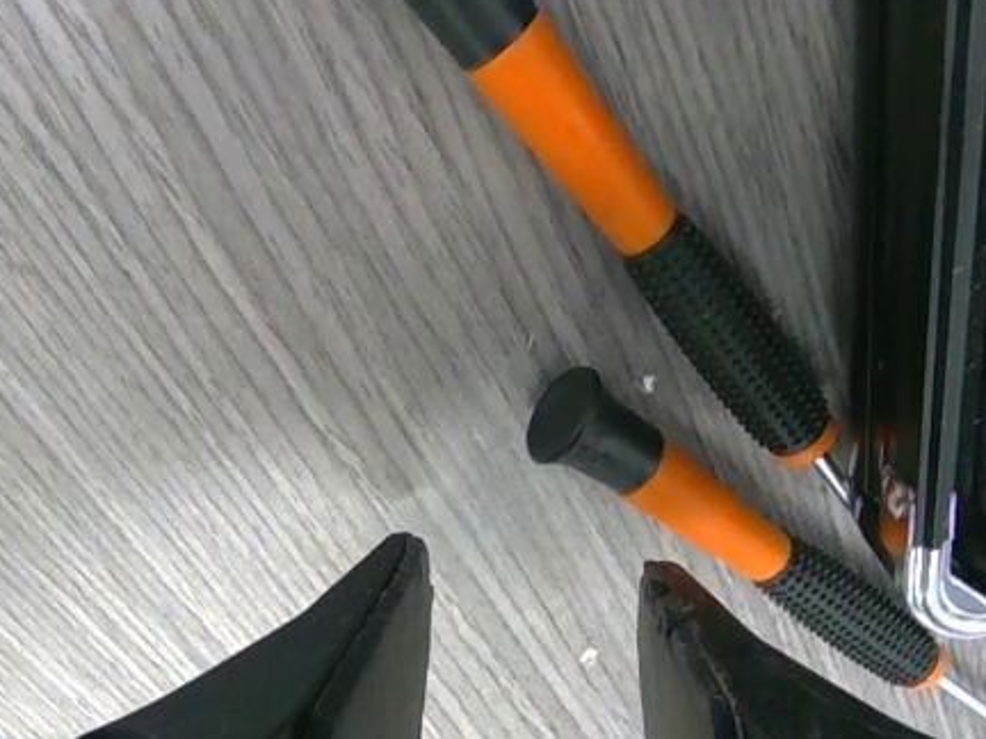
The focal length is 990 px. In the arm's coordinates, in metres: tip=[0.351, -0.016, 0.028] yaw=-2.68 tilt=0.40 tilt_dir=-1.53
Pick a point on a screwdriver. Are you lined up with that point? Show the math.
Screwdriver: at (587, 436)
Going straight down, the gripper lands at: (512, 520)
Offset right in the picture ≈ 0.010 m
Offset up in the picture ≈ 0.022 m
Picture right, in the arm's axes = (cos(yaw), sin(yaw)) = (cos(-2.68), sin(-2.68)) = (-0.895, -0.445)
Picture up, in the arm's axes = (-sin(yaw), cos(yaw)) = (0.445, -0.895)
Move = offset right · picture right + offset up · picture up = 0.010 · (-0.895, -0.445) + 0.022 · (0.445, -0.895) = (0.001, -0.024) m
New position = tip + move = (0.351, -0.016) + (0.001, -0.024) = (0.352, -0.040) m
Distance to move = √(0.001² + (-0.024)²) = 0.024 m
Lined up (within 0.02 m)? 0.024 ≥ 0.02, so no
